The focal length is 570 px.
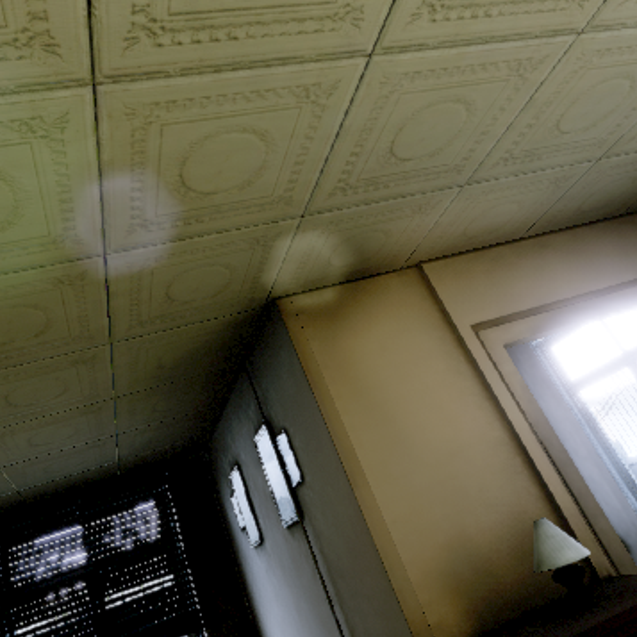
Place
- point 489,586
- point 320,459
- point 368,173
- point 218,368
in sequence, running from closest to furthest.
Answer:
1. point 368,173
2. point 489,586
3. point 320,459
4. point 218,368

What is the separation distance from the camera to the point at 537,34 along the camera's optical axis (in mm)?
2332

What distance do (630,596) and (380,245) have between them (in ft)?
6.60

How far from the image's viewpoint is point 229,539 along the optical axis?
22.1 ft

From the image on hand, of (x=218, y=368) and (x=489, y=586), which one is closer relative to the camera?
(x=489, y=586)

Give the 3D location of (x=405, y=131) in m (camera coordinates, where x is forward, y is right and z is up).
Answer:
(2.56, 0.38, 0.85)

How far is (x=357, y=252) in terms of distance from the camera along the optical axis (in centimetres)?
354

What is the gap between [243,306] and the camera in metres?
3.59

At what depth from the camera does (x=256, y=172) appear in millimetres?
2380

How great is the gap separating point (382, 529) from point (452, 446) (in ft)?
2.14

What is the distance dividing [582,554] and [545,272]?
199cm

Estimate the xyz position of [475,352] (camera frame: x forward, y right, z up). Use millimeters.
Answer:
(3854, 956, -188)

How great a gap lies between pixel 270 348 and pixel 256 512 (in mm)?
2102

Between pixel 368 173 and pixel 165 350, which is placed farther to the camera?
pixel 165 350

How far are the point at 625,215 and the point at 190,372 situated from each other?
3.61 meters

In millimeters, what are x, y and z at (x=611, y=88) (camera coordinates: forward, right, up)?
(2964, 1421, 1152)

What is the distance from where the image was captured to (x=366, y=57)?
2035mm

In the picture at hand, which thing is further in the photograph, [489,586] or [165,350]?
[165,350]

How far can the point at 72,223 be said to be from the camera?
2.18 meters

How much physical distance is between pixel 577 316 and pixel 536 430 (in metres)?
0.97

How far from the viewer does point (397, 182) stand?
296 cm

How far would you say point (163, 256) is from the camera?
268 centimetres

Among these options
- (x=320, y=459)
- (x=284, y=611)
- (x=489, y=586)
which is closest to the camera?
(x=489, y=586)
